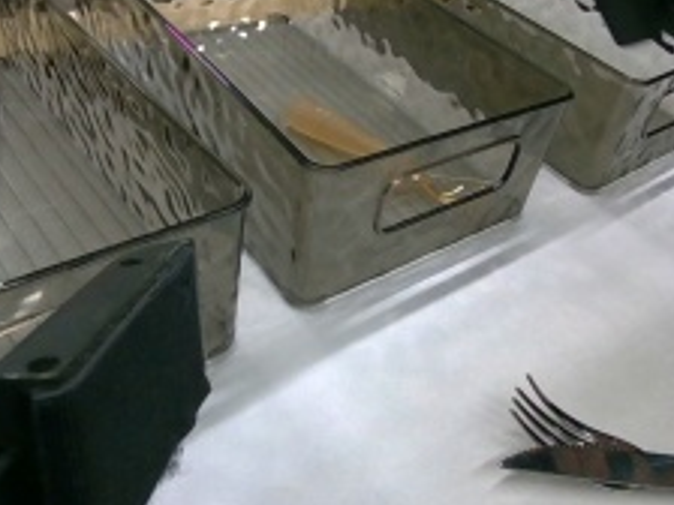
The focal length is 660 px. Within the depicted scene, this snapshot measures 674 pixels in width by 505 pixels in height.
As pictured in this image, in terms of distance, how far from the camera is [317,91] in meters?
0.418

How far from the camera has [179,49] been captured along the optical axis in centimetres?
29.4

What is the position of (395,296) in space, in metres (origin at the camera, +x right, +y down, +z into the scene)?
(0.027, 0.020, 0.297)

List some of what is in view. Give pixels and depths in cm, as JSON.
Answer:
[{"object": "light wooden-handled utensil", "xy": [341, 136], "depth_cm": 36.7}]

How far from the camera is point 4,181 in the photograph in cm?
31.5

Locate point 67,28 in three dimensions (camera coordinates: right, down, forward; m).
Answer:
(-0.116, -0.098, 0.291)

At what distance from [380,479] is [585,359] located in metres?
0.112

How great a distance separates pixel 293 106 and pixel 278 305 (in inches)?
6.04

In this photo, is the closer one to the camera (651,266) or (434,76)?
(651,266)

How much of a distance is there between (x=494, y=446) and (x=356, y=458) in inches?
2.10

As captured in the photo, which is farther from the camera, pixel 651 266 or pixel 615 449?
pixel 651 266

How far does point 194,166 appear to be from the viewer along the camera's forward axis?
0.240m

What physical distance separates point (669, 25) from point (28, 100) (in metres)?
0.319

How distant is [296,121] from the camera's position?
37.5cm

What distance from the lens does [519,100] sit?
0.331 meters

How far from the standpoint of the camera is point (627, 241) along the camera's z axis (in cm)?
34.7

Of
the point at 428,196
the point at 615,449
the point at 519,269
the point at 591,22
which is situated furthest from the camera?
the point at 591,22

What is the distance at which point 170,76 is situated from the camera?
313 millimetres
